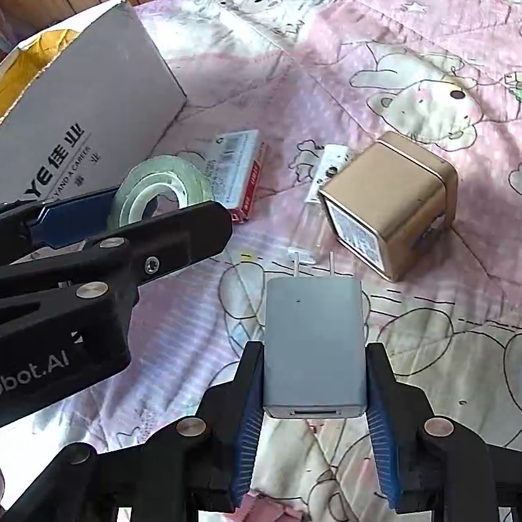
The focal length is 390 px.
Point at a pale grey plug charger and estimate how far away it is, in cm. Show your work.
Position in the image: (315, 344)
Edges: (315, 277), (315, 417)
Size in pixels = 417 − 277 = 140 px
Physical size ≈ 4.3 cm
Depth = focal length × physical size ÷ size in pixels = 390 × 4.3 ÷ 140 = 12.0 cm
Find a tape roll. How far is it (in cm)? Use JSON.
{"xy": [167, 173], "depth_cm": 13.9}
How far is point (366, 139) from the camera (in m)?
0.250
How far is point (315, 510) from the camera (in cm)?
15.0
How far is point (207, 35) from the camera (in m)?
0.387
